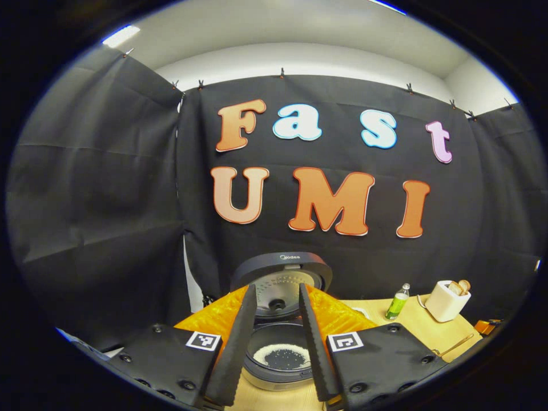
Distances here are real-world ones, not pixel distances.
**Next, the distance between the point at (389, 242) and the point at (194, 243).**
43.6 in

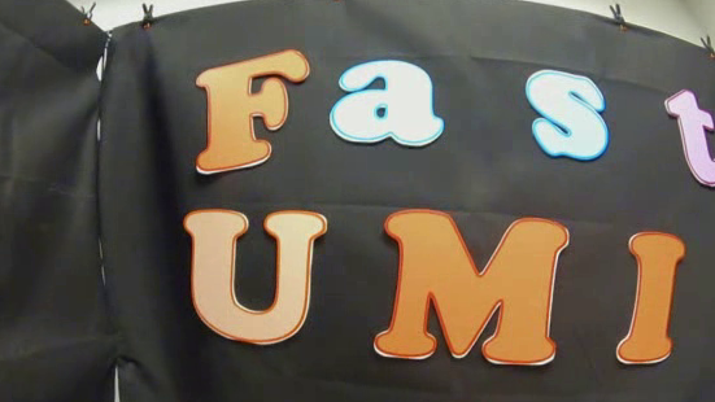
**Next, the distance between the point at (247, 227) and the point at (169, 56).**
24.5 in

